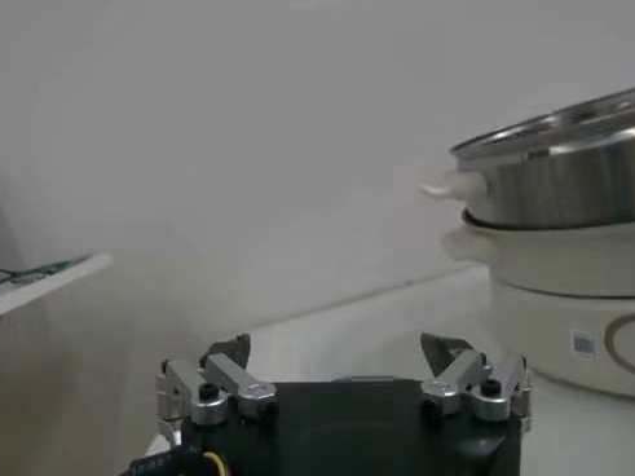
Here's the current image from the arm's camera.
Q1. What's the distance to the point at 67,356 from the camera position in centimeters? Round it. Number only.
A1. 79

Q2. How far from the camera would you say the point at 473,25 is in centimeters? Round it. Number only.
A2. 65

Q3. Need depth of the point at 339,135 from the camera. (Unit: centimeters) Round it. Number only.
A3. 69

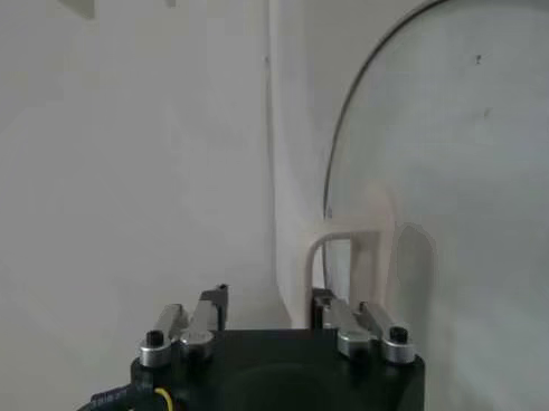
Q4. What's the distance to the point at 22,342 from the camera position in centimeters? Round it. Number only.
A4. 57

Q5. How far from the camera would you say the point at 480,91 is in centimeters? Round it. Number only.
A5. 15

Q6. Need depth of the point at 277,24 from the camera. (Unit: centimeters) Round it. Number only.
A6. 46

